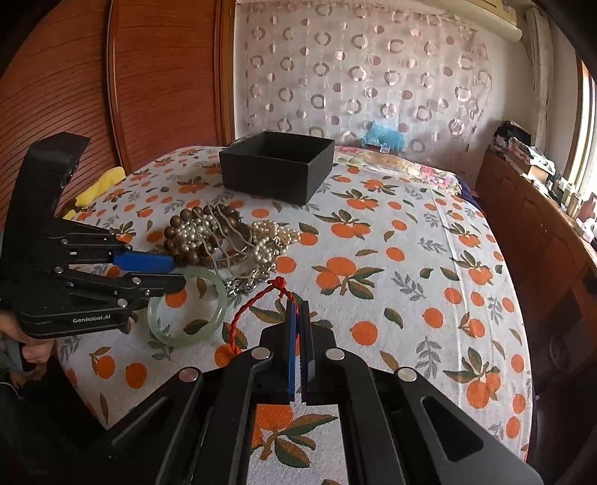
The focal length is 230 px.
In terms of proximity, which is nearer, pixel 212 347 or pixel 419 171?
pixel 212 347

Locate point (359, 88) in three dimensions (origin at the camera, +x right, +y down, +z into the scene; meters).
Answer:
(0.540, -1.418, 1.572)

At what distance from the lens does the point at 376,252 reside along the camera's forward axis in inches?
8.91

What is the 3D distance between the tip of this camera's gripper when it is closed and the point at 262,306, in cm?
5.5

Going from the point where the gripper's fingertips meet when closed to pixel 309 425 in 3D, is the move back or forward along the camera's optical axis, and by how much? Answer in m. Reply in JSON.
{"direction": "back", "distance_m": 0.019}

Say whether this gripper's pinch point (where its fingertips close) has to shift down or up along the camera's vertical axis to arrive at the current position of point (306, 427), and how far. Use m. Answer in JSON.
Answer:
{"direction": "down", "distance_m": 0.070}

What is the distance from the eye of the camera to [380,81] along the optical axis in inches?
57.79

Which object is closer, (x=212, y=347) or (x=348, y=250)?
(x=212, y=347)

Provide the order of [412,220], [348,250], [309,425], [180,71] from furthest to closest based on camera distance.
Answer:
[180,71] → [412,220] → [348,250] → [309,425]

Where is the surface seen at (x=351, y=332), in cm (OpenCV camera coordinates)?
(4.0, 6.0, 16.0)

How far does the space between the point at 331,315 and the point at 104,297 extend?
162 millimetres

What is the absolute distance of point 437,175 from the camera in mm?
1142

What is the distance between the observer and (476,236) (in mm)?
260

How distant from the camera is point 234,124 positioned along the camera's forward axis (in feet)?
7.045

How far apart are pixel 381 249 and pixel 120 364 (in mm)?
264

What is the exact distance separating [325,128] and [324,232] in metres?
2.031

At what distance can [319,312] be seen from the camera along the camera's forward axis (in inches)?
6.84

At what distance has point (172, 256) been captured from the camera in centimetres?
20.0

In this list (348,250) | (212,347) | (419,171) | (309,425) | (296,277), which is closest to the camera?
(309,425)

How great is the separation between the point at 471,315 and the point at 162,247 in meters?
0.323

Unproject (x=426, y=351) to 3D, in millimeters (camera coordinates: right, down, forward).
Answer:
(100, 77, 146)

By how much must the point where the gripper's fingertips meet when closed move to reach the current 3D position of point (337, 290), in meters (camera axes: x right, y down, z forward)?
(0.032, -0.004, 0.061)

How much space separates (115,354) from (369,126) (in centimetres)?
220.8

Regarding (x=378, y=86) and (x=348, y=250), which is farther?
(x=378, y=86)

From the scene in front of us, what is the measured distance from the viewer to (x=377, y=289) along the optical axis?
191mm

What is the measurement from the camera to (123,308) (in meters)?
0.106

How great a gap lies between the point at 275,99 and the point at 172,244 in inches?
86.93
